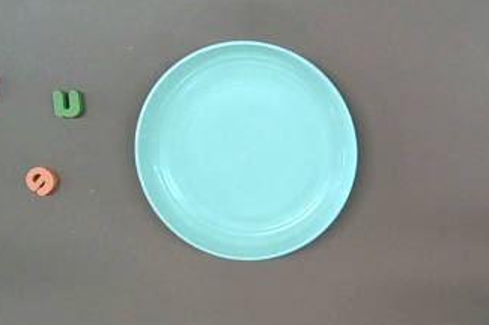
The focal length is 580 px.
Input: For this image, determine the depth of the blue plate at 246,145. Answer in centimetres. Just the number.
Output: 54.1
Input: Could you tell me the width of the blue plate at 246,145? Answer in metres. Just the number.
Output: 0.197
